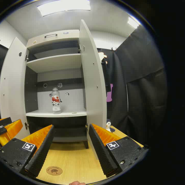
Q1. Work out how far the point at column 98, row 69 is from the camera's viewpoint. No need to be exact. Write numbers in words.
A1. twenty-five centimetres

Q2. The point at column 103, row 94 closer than 40 centimetres to the lens? Return a boolean.
A2. true

Q3. Is the point at column 107, row 126 less than 100 centimetres from the camera? Return a boolean.
A3. true

Q4. The point at column 132, row 107 — depth? No need to be exact. Write numbers in words.
A4. ninety-nine centimetres

